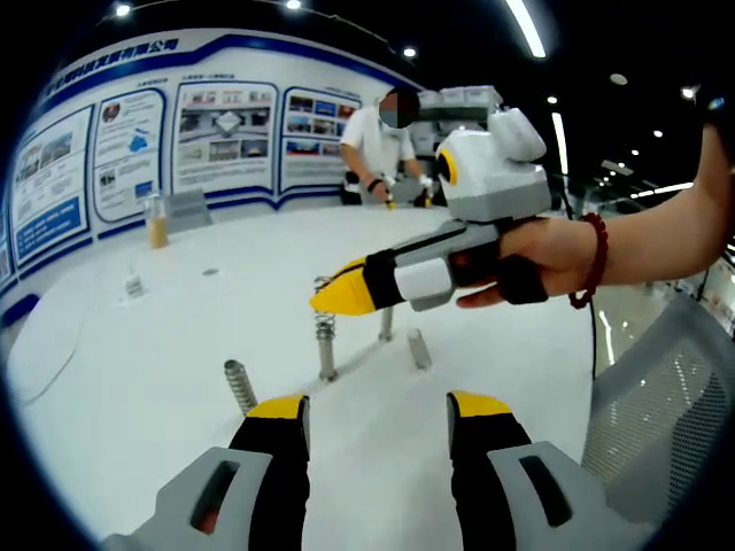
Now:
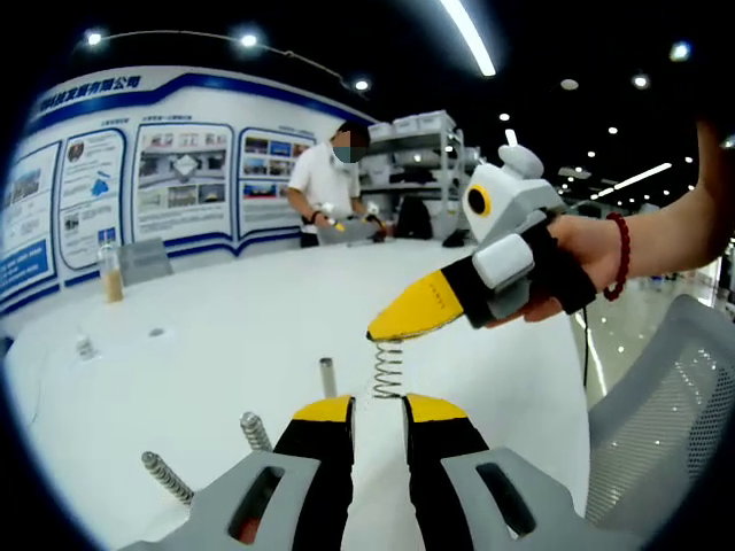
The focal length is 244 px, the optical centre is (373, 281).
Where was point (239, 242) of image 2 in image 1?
[279, 197]
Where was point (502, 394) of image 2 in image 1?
[522, 352]
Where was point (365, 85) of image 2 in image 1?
[413, 52]
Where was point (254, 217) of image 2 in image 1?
[296, 173]
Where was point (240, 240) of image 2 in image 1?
[281, 194]
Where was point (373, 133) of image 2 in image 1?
[421, 100]
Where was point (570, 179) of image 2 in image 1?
[612, 173]
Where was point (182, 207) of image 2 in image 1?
[223, 161]
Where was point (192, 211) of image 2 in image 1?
[234, 165]
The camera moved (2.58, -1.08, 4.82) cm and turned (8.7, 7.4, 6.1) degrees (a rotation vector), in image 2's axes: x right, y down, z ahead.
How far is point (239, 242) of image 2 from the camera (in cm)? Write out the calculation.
Same point in image 1: (279, 197)
Lens distortion: too large to triangulate
Depth by eye: about 202.8 cm
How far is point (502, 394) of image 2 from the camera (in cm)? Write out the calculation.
Same point in image 1: (522, 352)
Lens distortion: too large to triangulate
Depth by eye: about 21.8 cm
